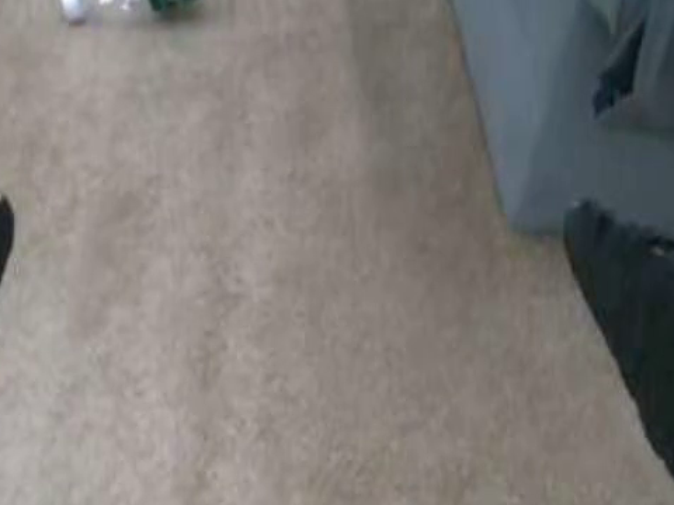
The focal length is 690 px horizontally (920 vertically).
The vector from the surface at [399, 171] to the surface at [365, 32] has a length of 16 cm.
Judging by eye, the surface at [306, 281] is 55 cm from the camera.
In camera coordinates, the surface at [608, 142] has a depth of 52 cm.
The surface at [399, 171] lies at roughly 62 cm from the camera.
